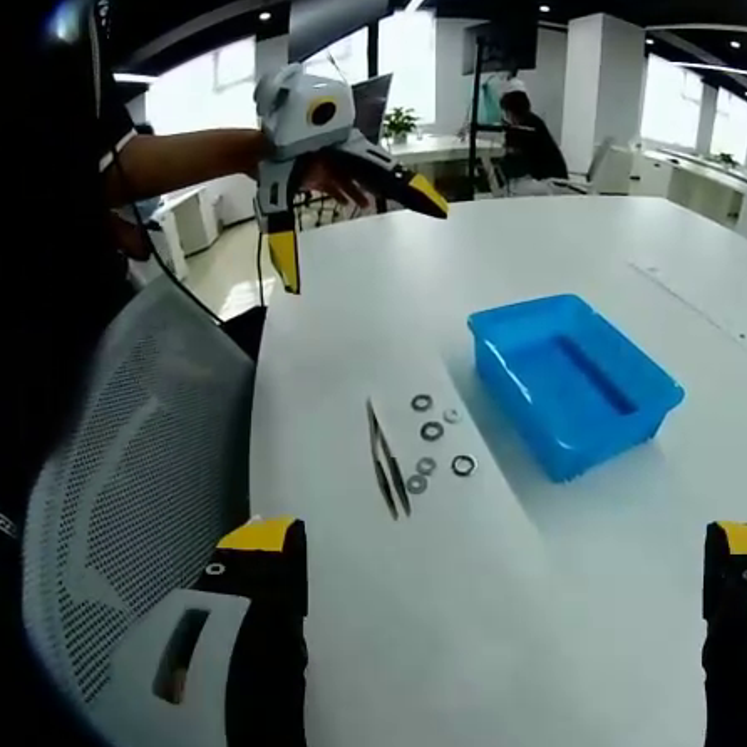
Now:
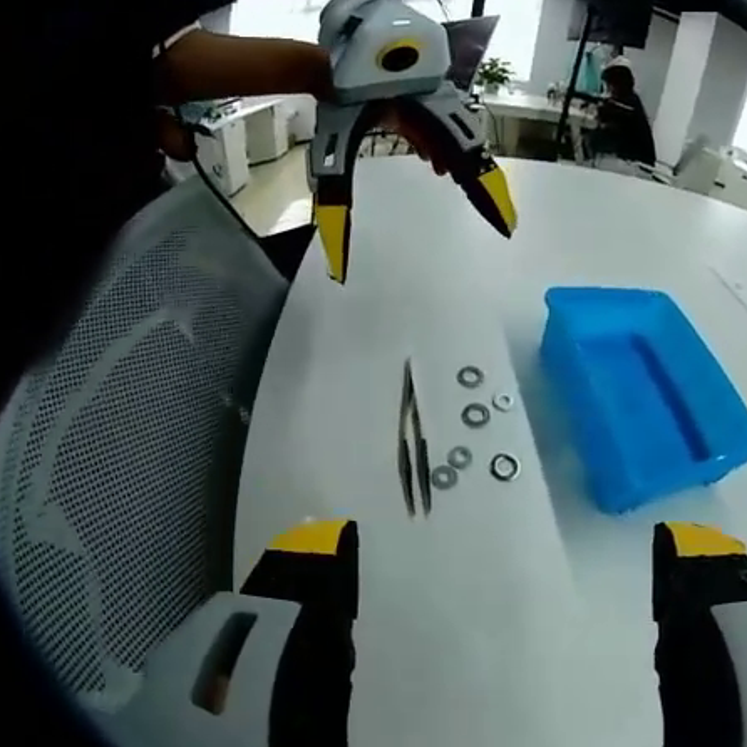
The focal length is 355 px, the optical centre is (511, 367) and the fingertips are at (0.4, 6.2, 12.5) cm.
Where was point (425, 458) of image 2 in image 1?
[398, 472]
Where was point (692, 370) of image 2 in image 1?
[608, 351]
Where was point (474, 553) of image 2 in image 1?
[453, 538]
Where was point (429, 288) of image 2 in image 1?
[375, 336]
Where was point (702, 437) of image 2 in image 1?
[631, 404]
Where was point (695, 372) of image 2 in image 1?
[613, 352]
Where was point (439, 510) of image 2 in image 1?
[417, 510]
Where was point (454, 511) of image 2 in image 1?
[429, 509]
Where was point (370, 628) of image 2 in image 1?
[366, 622]
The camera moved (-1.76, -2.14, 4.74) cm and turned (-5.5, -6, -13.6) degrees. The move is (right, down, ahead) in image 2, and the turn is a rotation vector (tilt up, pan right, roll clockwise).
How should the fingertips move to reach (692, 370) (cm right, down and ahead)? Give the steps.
Match in image 1: (608, 351)
Lens distortion: too large to triangulate
Depth by eye: about 25.2 cm
Right of the camera: about 14.2 cm
Down from the camera: about 0.3 cm
From the fingertips = (right, down, depth) - fingertips = (14.2, 0.3, 25.2) - (0.4, 6.2, 12.5) = (13.8, -5.9, 12.7) cm
Would closing now pinch that exact spot? no
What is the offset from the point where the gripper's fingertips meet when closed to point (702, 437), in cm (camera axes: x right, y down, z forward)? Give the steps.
Match in image 1: (631, 404)
Lens distortion: too large to triangulate
Depth by eye: about 24.0 cm
Right of the camera: about 14.6 cm
Down from the camera: about 5.4 cm
From the fingertips = (right, down, depth) - fingertips = (14.6, 5.4, 24.0) - (0.4, 6.2, 12.5) = (14.2, -0.8, 11.5) cm
Would closing now pinch that exact spot? no
